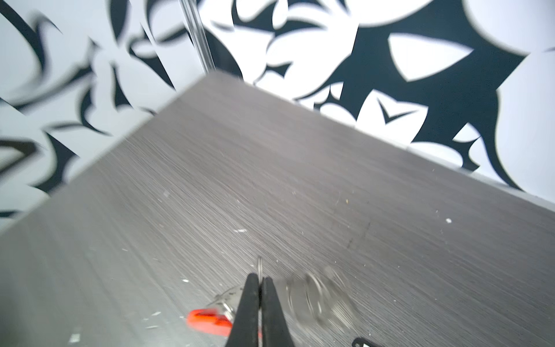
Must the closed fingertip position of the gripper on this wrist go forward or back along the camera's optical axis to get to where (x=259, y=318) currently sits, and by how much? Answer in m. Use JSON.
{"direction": "back", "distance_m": 0.024}

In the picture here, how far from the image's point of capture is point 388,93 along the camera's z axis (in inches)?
15.60

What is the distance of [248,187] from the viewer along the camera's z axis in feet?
1.33

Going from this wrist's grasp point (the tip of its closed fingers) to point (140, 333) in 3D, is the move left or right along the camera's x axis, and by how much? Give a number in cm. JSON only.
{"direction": "left", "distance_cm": 18.9}

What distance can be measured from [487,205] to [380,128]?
0.22 m

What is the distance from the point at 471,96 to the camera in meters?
0.32

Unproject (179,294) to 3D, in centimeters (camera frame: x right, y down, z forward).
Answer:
(-14.0, 18.1, 31.7)

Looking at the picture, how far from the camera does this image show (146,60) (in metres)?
0.56

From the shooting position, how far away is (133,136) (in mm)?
528

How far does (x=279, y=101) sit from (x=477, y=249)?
47.9 centimetres

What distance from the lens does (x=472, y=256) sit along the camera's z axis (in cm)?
29.7

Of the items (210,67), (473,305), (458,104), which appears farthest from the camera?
(210,67)

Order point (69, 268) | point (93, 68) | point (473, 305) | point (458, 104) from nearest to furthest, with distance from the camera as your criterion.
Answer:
point (473, 305)
point (458, 104)
point (69, 268)
point (93, 68)

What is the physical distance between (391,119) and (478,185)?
18.8 cm

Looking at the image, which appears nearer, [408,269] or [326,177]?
[408,269]

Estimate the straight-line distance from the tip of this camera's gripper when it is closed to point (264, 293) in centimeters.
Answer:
1.8

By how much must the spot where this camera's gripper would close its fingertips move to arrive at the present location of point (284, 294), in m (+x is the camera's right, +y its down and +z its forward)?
(0.031, 0.121, 0.205)

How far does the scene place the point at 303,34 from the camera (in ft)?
1.40

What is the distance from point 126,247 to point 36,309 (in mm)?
158

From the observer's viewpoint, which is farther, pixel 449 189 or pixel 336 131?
pixel 336 131

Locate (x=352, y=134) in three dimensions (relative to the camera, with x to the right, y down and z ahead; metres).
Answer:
(0.202, -0.090, 0.448)

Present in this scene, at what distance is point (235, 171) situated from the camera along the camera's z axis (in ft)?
1.41

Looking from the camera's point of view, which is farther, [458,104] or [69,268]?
[69,268]

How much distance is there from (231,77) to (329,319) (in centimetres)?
63.5

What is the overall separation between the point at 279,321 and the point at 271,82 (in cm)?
60.0

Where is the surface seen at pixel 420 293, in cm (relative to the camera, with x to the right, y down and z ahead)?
(22.6, 16.0, 28.1)

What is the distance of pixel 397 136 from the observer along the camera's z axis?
0.44m
